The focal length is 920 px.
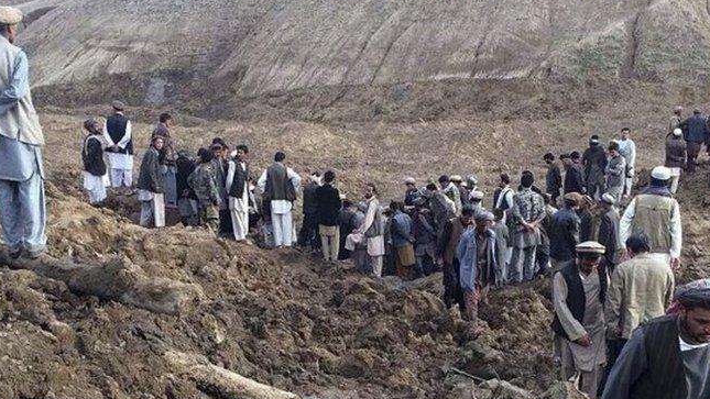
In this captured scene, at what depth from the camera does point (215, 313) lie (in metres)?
7.67

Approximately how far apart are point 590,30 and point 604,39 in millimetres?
874

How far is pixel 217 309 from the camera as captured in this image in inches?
312

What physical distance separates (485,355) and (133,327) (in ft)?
11.3

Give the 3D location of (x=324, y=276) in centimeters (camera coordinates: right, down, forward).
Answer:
(-40, 101, 1205)

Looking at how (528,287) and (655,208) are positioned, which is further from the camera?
(528,287)

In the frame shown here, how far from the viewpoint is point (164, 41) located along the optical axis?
117 ft

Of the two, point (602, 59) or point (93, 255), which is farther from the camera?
point (602, 59)

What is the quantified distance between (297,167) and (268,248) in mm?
8094

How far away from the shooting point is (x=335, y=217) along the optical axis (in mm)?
13049

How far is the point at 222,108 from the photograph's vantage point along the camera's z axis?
100ft

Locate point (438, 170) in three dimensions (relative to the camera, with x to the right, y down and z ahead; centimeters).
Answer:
(192, -66, 2116)

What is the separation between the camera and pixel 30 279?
6.50 metres

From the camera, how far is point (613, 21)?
1117 inches

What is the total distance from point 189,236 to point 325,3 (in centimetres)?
2526

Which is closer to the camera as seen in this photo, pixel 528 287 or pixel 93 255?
pixel 93 255

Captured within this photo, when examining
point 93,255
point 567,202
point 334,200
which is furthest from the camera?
point 334,200

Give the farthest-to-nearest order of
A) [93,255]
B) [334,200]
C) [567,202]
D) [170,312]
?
[334,200]
[567,202]
[93,255]
[170,312]

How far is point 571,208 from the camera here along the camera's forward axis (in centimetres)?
1004

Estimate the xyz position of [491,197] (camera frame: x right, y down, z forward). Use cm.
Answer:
(259, -4, 1747)

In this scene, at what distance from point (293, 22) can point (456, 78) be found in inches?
334

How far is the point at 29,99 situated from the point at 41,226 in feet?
3.22

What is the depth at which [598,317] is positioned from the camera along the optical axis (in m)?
7.19
